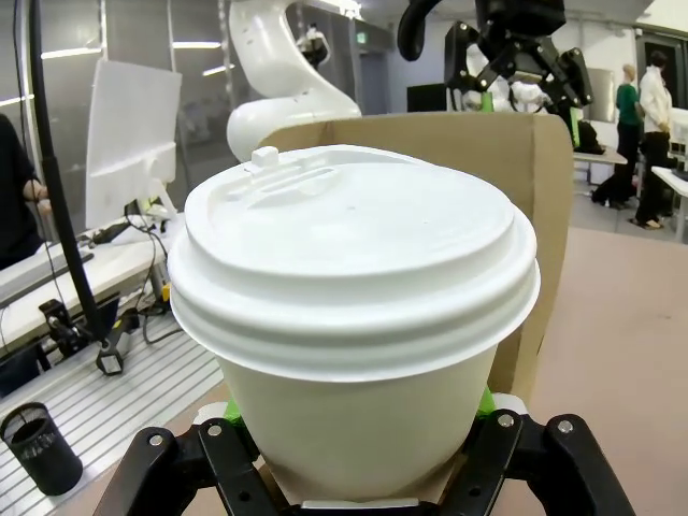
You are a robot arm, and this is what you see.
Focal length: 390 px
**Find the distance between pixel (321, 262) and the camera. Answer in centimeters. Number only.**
6.4

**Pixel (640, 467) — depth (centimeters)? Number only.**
19.8

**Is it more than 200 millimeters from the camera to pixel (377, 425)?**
No.

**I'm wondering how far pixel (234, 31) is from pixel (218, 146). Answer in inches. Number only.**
118.6

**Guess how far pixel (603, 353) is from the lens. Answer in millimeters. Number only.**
329

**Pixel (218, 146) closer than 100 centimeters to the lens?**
No.

